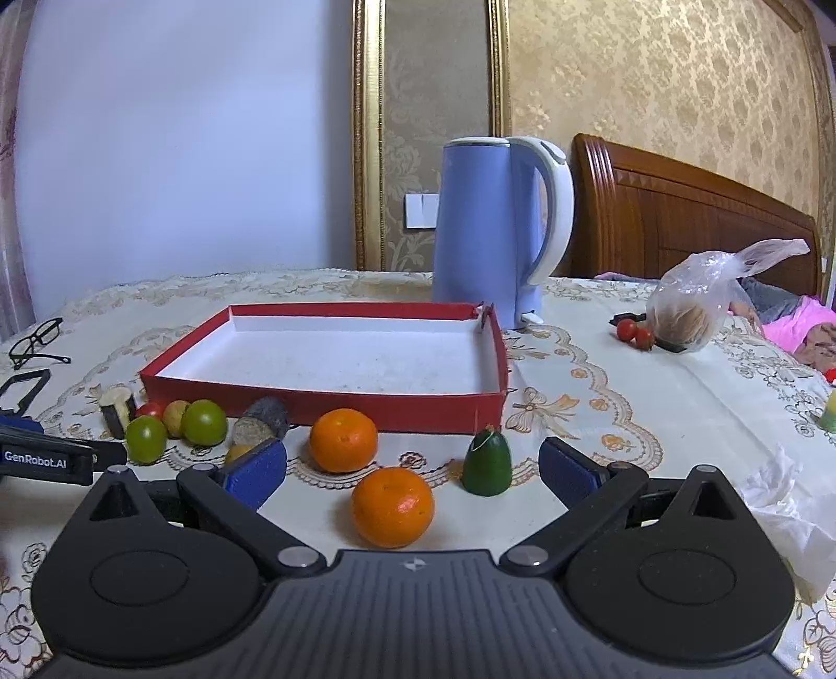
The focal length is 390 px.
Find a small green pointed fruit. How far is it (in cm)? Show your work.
Pixel: (486, 475)
Opposite edges: (465, 457), (511, 464)
Size in the image = sqrt((511 - 465)^2 + (464 - 457)^2) = 47 px
Real size ≈ 2.8 cm
Depth = focal length * real size / size in the image = 390 * 2.8 / 47 = 23.2 cm
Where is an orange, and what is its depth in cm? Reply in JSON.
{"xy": [393, 505], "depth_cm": 18.0}
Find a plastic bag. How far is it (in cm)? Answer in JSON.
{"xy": [689, 303], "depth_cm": 36.1}
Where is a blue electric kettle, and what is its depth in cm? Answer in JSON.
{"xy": [495, 255], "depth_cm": 43.9}
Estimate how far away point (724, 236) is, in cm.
107.2
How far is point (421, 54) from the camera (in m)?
0.801
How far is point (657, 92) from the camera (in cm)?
93.9
